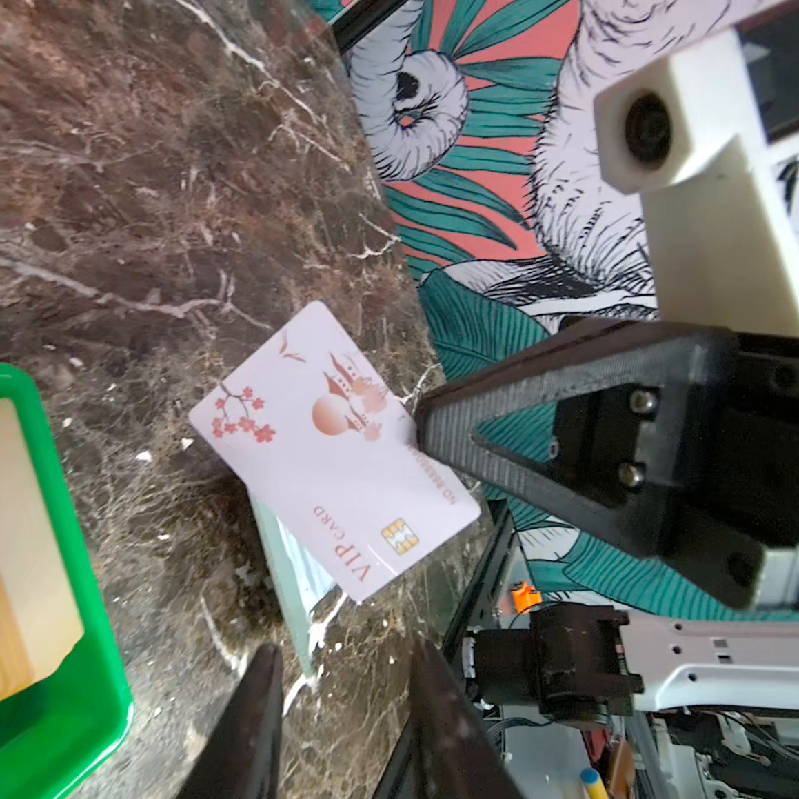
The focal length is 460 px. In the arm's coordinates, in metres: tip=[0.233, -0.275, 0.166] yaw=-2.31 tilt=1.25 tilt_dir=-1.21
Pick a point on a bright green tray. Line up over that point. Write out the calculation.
Bright green tray: pixel (36, 742)
Spot straight below the gripper: (49, 682)
Error right in the image ≈ 0.010 m (measured parallel to the ground, though from here the point appears left of the landing spot)
Error up in the image ≈ -0.017 m
Image right, in the arm's axes = (cos(yaw), sin(yaw)) = (cos(-2.31), sin(-2.31)) = (-0.674, -0.739)
Image up, in the arm's axes = (-sin(yaw), cos(yaw)) = (0.739, -0.674)
Move = error right × image right + error up × image up = 0.010 × (-0.674, -0.739) + (-0.017) × (0.739, -0.674) = (-0.019, 0.004) m
New position = tip + move = (0.233, -0.275) + (-0.019, 0.004) = (0.214, -0.271) m
Distance to move = √((-0.019)² + 0.004²) = 0.019 m
Lined up already (within 0.02 m)? 0.019 < 0.02, so yes
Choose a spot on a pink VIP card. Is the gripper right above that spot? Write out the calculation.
Pink VIP card: pixel (302, 420)
Spot straight below the gripper: (49, 682)
Error right in the image ≈ 0.011 m
Error up in the image ≈ 0.065 m
Image right, in the arm's axes = (cos(yaw), sin(yaw)) = (cos(-2.31), sin(-2.31)) = (-0.674, -0.739)
Image up, in the arm's axes = (-sin(yaw), cos(yaw)) = (0.739, -0.674)
Move = error right × image right + error up × image up = 0.011 × (-0.674, -0.739) + 0.065 × (0.739, -0.674) = (0.041, -0.052) m
New position = tip + move = (0.233, -0.275) + (0.041, -0.052) = (0.274, -0.327) m
Distance to move = √(0.041² + (-0.052)²) = 0.066 m
Lined up (within 0.02 m)? 0.066 ≥ 0.02, so no
